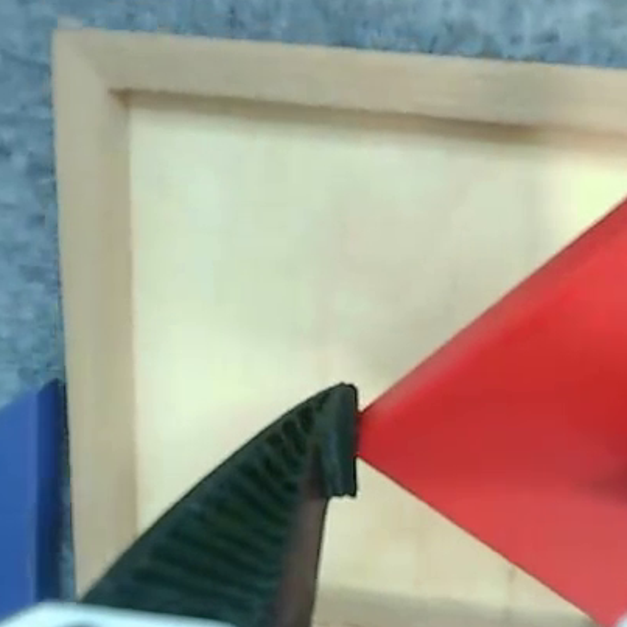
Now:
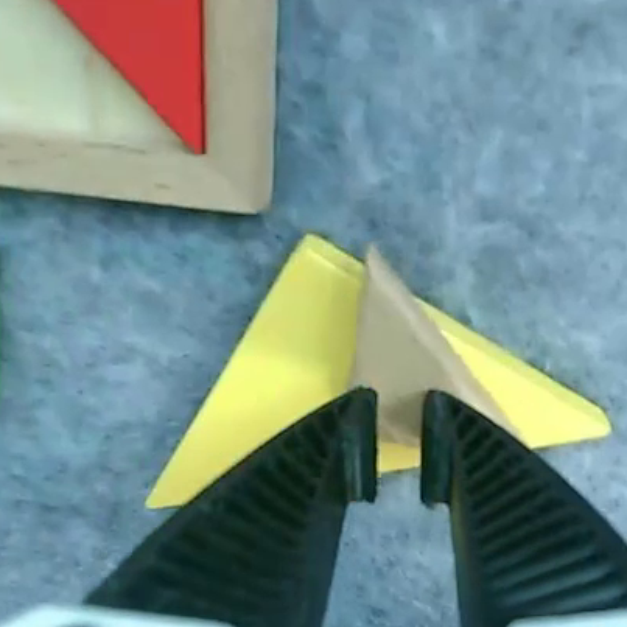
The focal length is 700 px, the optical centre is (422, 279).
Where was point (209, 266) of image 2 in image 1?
out of view
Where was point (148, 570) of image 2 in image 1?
on the gripper
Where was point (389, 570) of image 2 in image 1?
out of view
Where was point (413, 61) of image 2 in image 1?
out of view
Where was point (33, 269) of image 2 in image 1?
out of view
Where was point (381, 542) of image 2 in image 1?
out of view
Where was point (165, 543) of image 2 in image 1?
on the gripper
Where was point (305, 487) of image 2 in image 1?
on the gripper
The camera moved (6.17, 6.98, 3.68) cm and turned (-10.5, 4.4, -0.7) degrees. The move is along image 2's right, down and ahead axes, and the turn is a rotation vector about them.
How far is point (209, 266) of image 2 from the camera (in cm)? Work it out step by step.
In image 1: out of view, so can't triangulate
Estimated depth ≈ 13.3 cm
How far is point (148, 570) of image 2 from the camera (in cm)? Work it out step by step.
In image 1: it moves with the camera, so can't triangulate
Estimated depth ≈ 8.2 cm
